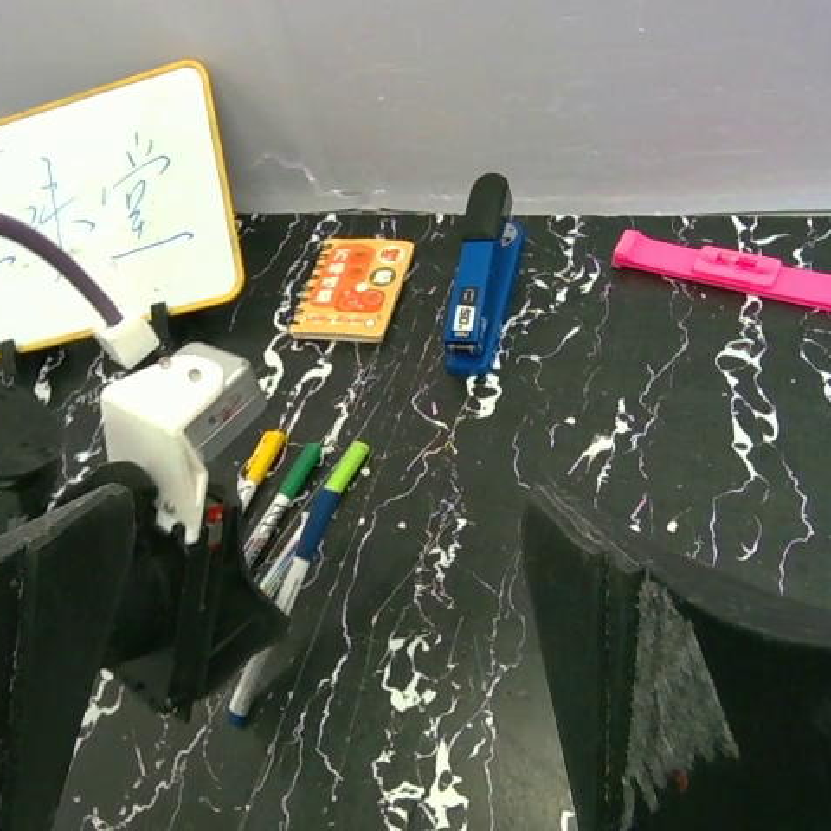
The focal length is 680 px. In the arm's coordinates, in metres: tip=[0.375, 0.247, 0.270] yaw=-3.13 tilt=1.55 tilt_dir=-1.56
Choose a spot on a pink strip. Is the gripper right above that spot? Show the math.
Pink strip: at (743, 270)
Spot straight below the gripper: (493, 750)
Offset right in the image: about 0.206 m
Offset up in the image: about 0.272 m
Image right, in the arm's axes = (cos(yaw), sin(yaw)) = (cos(-3.13), sin(-3.13)) = (-1.000, -0.012)
Image up, in the arm's axes = (-sin(yaw), cos(yaw)) = (0.012, -1.000)
Move = offset right * image right + offset up * image up = 0.206 * (-1.000, -0.012) + 0.272 * (0.012, -1.000) = (-0.203, -0.274) m
Goal = tip + move = (0.375, 0.247) + (-0.203, -0.274) = (0.172, -0.027) m
Distance to move = sqrt((-0.203)^2 + (-0.274)^2) = 0.341 m
Lined up (within 0.02 m)? 0.341 >= 0.02, so no
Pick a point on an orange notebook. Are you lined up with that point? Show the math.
Orange notebook: at (354, 286)
Spot straight below the gripper: (493, 750)
Offset right in the image: about -0.061 m
Offset up in the image: about 0.344 m
Image right, in the arm's axes = (cos(yaw), sin(yaw)) = (cos(-3.13), sin(-3.13)) = (-1.000, -0.012)
Image up, in the arm's axes = (-sin(yaw), cos(yaw)) = (0.012, -1.000)
Move = offset right * image right + offset up * image up = -0.061 * (-1.000, -0.012) + 0.344 * (0.012, -1.000) = (0.065, -0.343) m
Goal = tip + move = (0.375, 0.247) + (0.065, -0.343) = (0.440, -0.096) m
Distance to move = sqrt(0.065^2 + (-0.343)^2) = 0.349 m
Lined up (within 0.02 m)? 0.349 >= 0.02, so no
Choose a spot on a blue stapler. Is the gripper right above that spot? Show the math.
Blue stapler: at (482, 279)
Spot straight below the gripper: (493, 750)
Offset right in the image: about 0.039 m
Offset up in the image: about 0.284 m
Image right, in the arm's axes = (cos(yaw), sin(yaw)) = (cos(-3.13), sin(-3.13)) = (-1.000, -0.012)
Image up, in the arm's axes = (-sin(yaw), cos(yaw)) = (0.012, -1.000)
Move = offset right * image right + offset up * image up = 0.039 * (-1.000, -0.012) + 0.284 * (0.012, -1.000) = (-0.036, -0.284) m
Goal = tip + move = (0.375, 0.247) + (-0.036, -0.284) = (0.339, -0.037) m
Distance to move = sqrt((-0.036)^2 + (-0.284)^2) = 0.286 m
Lined up (within 0.02 m)? 0.286 >= 0.02, so no
